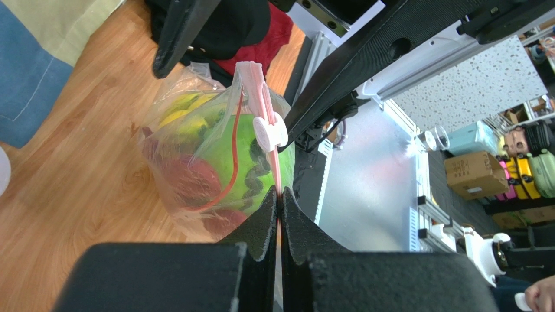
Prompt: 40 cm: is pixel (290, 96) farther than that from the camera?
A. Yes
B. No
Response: A.

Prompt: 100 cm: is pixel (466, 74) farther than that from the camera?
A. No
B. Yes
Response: B.

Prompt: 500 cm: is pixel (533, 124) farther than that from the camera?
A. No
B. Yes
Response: A.

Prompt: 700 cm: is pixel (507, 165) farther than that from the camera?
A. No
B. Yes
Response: A.

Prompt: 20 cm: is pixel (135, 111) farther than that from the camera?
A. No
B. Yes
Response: B.

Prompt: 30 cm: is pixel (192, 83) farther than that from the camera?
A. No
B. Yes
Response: B.

